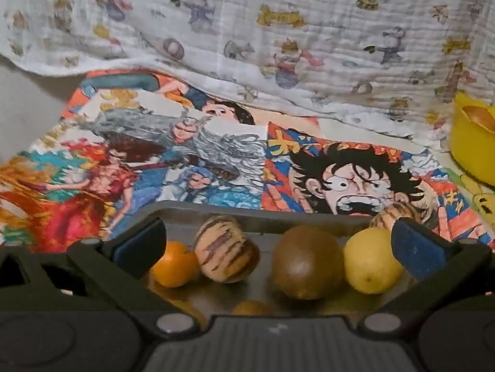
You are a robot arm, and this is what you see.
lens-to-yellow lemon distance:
25.6 centimetres
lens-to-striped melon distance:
24.0 centimetres
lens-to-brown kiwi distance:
24.5 centimetres
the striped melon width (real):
5.1 centimetres
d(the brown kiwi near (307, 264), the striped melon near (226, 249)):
6.0 centimetres
